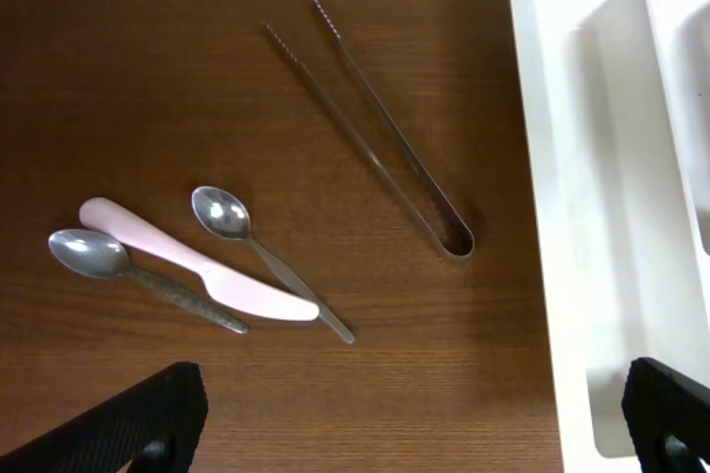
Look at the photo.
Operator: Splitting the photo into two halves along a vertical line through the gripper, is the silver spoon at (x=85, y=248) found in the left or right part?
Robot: left
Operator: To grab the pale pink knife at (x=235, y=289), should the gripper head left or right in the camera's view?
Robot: left
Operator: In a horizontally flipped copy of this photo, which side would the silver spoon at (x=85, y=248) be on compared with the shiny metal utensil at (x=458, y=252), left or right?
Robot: right
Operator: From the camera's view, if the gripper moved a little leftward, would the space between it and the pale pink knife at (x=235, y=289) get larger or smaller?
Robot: smaller
